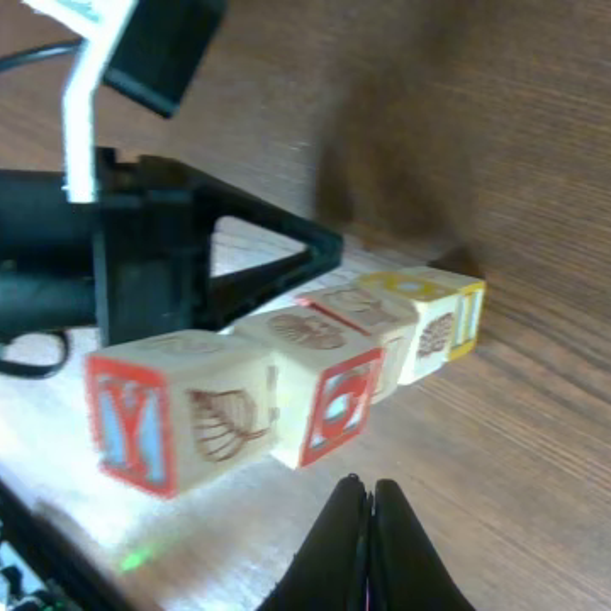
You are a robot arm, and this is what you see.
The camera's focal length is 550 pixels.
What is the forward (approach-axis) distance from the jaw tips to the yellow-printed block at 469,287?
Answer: About 125 mm.
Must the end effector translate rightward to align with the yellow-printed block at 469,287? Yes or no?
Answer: Yes.
